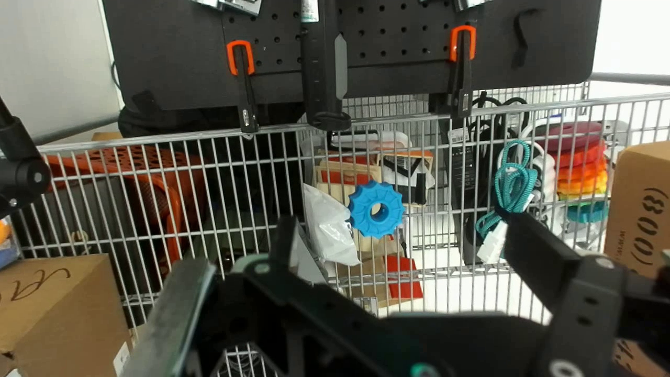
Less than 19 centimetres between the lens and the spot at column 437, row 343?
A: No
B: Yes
B
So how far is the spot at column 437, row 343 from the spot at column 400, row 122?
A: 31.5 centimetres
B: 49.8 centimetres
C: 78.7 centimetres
B
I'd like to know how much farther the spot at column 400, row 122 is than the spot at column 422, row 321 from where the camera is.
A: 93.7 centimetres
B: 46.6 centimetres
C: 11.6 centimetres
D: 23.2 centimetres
B
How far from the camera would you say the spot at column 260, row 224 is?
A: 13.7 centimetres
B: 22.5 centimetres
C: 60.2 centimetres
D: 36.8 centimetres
C
